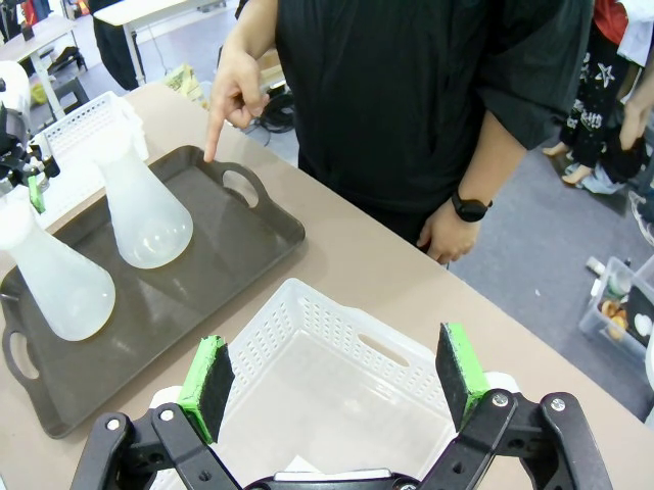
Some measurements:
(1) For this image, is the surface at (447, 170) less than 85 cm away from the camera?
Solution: Yes
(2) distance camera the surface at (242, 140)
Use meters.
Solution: 0.600
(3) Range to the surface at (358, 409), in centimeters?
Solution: 33.9
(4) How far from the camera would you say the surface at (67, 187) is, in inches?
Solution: 20.9
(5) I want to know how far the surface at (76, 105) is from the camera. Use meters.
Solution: 2.333
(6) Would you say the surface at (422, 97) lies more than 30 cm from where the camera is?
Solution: Yes
